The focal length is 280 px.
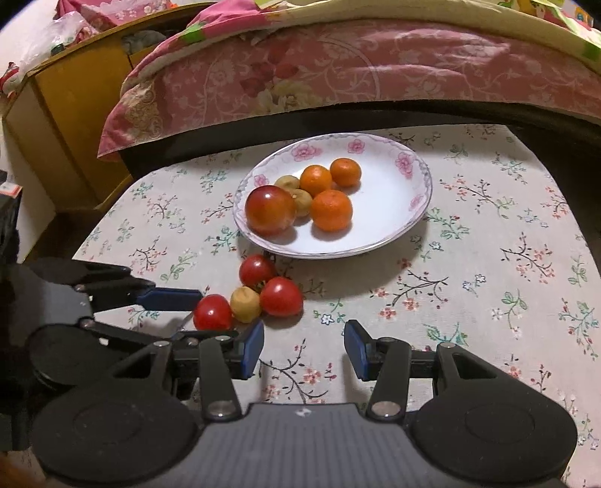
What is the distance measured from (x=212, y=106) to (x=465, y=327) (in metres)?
0.399

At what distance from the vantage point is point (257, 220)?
0.726 ft

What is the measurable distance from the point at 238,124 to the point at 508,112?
361 mm

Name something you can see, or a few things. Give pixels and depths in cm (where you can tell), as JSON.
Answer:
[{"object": "plate", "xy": [394, 225]}, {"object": "pink quilt", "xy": [300, 67], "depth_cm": 28.2}, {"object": "big tomato", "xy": [271, 210], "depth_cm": 21.7}, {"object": "yellow wooden cabinet", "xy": [67, 112]}]

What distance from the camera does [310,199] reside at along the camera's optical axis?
24.9cm

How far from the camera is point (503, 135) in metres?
0.250

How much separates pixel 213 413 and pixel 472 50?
375 mm

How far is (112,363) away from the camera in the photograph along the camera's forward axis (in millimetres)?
98

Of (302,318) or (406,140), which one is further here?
(406,140)

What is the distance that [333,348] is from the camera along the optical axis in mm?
181

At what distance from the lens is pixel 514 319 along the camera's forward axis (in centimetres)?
15.8

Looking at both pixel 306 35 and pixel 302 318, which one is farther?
pixel 306 35

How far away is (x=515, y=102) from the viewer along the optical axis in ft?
0.740

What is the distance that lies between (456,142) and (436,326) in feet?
0.774

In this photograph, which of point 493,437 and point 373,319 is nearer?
point 493,437

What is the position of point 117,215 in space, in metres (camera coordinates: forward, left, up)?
(0.349, 0.284, 0.066)

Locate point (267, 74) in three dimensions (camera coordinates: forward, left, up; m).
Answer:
(0.294, 0.047, 0.232)

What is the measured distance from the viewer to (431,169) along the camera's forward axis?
27.9 centimetres
